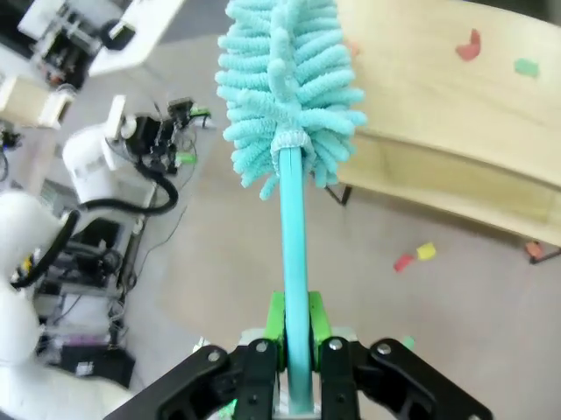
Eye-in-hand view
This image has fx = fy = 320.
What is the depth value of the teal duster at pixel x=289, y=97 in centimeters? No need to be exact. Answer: Approximately 13 cm
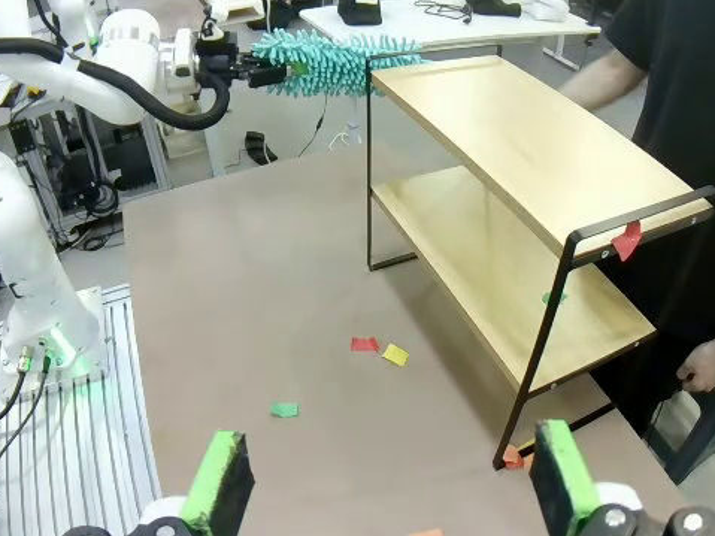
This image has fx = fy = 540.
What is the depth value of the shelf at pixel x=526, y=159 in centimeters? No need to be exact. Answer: Approximately 51 cm
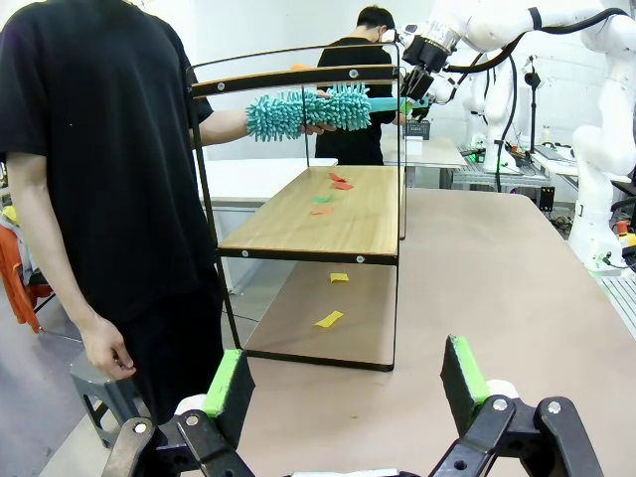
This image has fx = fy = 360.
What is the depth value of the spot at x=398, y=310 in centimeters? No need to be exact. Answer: Approximately 53 cm
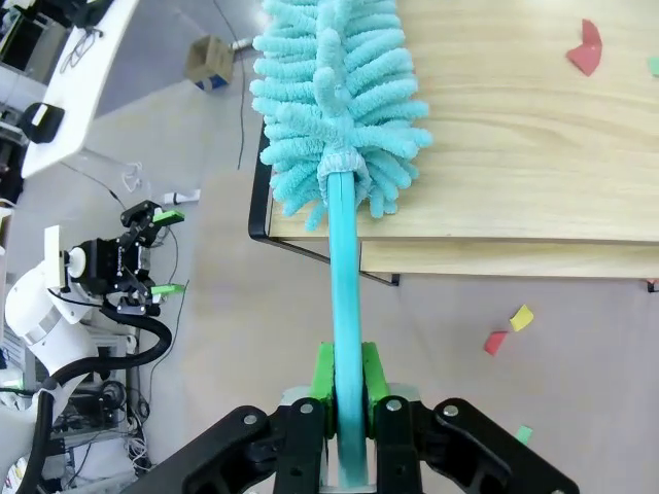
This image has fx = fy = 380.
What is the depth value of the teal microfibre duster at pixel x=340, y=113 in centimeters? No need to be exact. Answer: Approximately 13 cm
